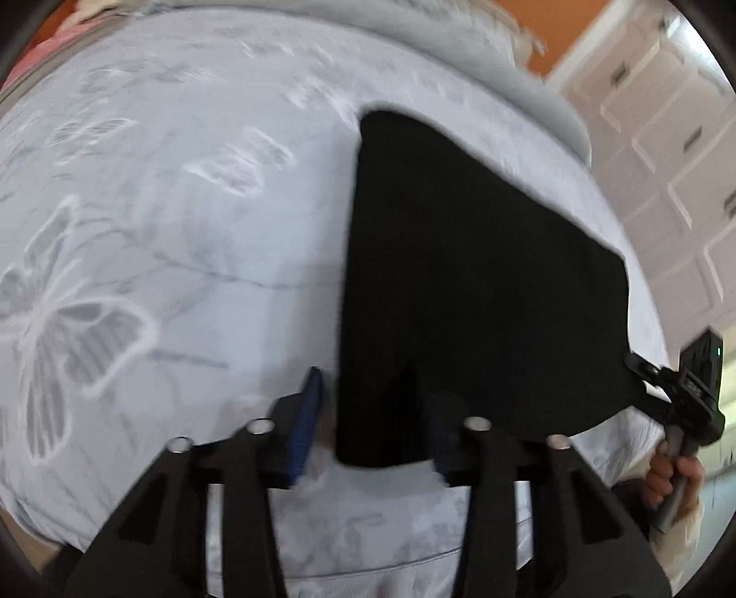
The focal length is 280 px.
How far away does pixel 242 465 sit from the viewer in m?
0.061

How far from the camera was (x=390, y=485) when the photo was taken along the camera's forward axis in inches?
4.67

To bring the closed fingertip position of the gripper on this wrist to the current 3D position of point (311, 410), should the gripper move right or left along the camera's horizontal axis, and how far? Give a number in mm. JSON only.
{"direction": "left", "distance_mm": 20}

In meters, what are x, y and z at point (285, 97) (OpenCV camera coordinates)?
(-0.082, -0.207, 0.228)

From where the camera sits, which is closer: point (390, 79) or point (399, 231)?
point (399, 231)

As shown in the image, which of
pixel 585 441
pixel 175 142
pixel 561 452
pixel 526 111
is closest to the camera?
pixel 561 452

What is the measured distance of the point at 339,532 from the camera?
99 millimetres

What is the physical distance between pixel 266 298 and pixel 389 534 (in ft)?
0.451

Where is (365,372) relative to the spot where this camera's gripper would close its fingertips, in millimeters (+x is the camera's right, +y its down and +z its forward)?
(0, 0, 3)

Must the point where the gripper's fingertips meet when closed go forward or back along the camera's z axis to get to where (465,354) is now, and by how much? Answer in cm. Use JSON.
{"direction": "forward", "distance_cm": 2.6}

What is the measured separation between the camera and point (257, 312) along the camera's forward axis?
13.3cm

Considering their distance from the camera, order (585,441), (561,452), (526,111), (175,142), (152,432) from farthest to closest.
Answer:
(526,111)
(585,441)
(175,142)
(152,432)
(561,452)

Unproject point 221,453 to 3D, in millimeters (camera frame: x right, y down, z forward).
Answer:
(-43, 46, 67)

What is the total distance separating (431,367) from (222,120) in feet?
0.809

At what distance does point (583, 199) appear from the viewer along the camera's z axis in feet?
1.659

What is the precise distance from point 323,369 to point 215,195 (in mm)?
125

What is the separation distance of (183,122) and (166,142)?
3.3 cm

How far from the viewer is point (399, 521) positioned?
11.0 centimetres

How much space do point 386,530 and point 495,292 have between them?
0.163 m

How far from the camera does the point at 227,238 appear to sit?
0.470 feet

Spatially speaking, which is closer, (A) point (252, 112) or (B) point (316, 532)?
(B) point (316, 532)

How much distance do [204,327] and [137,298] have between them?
4.3 cm

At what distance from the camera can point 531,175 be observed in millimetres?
380

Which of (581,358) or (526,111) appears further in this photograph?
(526,111)

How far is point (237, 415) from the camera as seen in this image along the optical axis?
109mm

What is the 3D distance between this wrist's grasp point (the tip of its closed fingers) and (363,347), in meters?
0.013

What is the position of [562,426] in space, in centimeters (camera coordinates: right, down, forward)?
(15.3, 9.9, 16.5)
